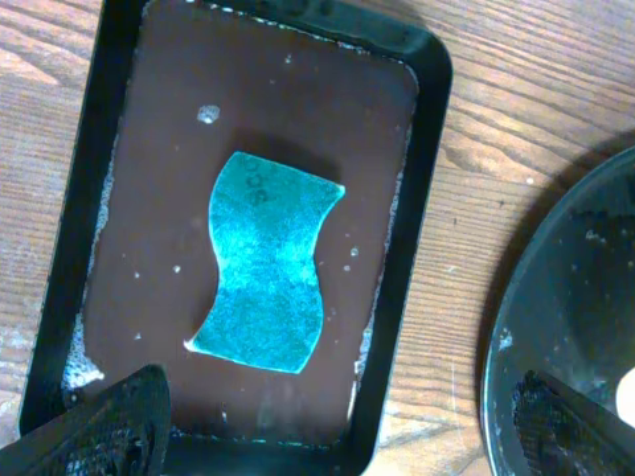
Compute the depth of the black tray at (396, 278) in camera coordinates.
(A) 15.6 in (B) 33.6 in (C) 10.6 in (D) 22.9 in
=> (C)
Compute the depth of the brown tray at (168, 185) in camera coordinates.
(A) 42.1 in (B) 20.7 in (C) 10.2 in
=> (C)
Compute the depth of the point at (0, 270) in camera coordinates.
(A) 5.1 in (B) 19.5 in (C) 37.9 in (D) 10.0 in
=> (D)
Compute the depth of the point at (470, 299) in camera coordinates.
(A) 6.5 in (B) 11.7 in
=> (B)
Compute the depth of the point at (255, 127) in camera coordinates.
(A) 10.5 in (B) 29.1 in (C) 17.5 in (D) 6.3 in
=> (A)
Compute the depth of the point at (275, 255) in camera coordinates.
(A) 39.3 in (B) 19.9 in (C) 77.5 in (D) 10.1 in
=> (D)
